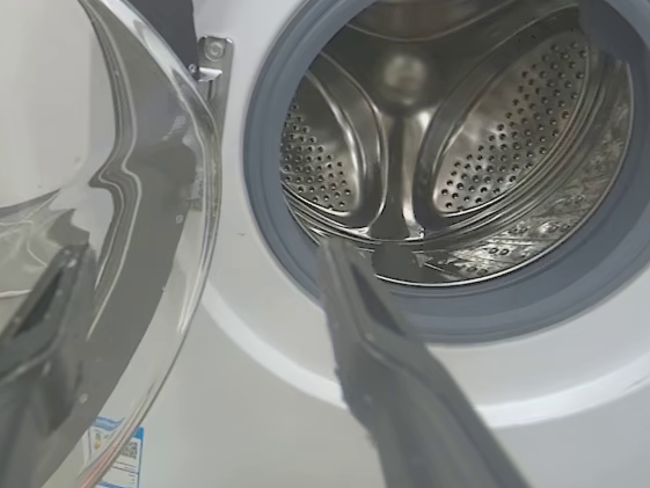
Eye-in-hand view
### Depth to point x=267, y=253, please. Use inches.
20.3in

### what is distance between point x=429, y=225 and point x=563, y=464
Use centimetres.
42.7cm

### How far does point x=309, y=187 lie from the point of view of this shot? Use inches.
34.0in

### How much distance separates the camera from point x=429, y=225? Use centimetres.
93.1cm

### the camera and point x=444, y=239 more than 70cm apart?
Yes

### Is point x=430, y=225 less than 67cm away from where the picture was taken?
No

